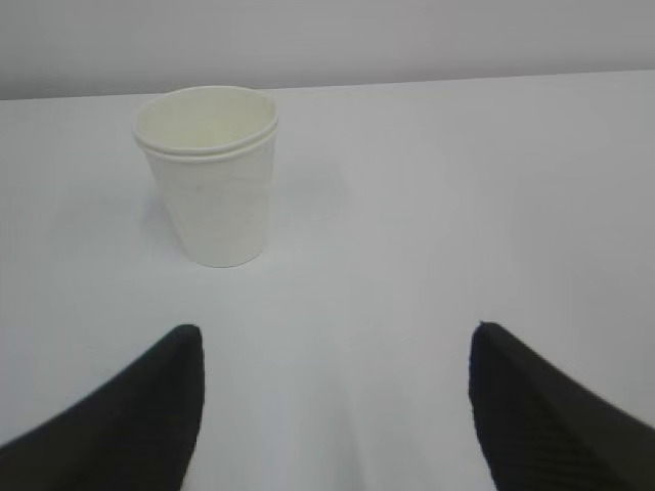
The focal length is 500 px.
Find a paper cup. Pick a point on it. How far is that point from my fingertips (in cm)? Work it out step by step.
Where the fingertips would meet: at (339, 377), depth ~ 12.0 cm
Paper cup: at (210, 173), depth ~ 24.6 cm
Ahead = object depth - fingertip depth = 24.6 - 12.0 = 12.6 cm
Right of the fingertips ~ -6.0 cm
Down from the fingertips ~ -6.2 cm
Total distance = sqrt(ahead**2 + right**2 + down**2) = sqrt(12.6**2 + (-6.0)**2 + (-6.2)**2) = 15.3 cm
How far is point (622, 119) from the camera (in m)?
0.449
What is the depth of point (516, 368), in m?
0.094
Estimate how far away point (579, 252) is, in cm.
31.1
